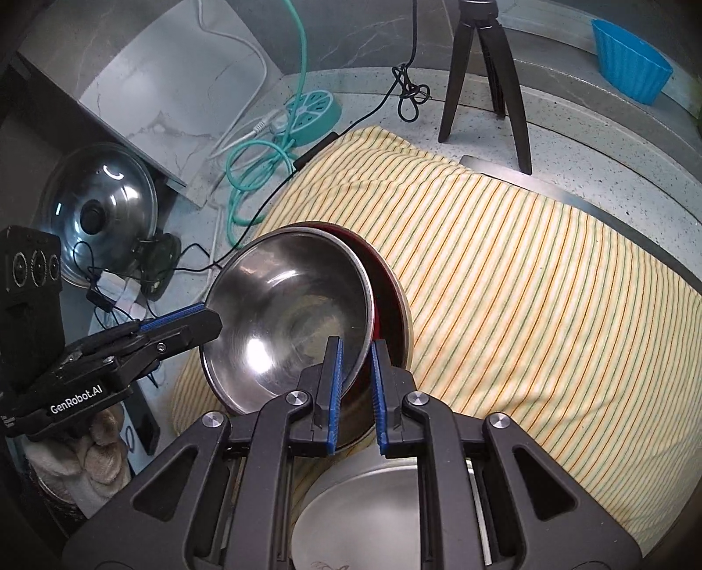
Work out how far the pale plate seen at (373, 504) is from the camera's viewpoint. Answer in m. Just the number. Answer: 0.134
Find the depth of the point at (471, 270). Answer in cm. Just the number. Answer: 17.6
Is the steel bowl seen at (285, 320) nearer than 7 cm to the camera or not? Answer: no
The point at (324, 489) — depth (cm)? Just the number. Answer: 12.1
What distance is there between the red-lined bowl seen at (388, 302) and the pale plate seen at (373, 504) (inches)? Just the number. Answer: 5.5
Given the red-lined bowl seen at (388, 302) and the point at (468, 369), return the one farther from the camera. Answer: point at (468, 369)
